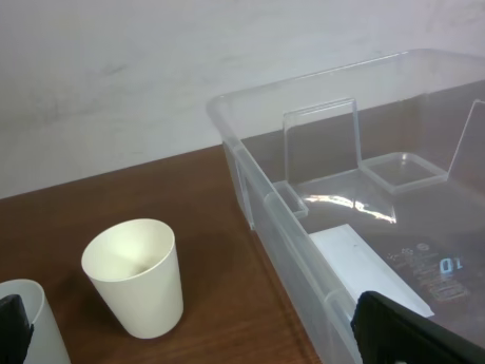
Query: Find the left/right offset of the container seen at 377,146 relative to the tips of the gripper. (in inches) Return JSON. Positive means left.
Result: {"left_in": -9.6}
Query: Camera-to-container seen at 377,146 range? (in inches) Return JSON.
Result: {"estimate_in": 17.9}
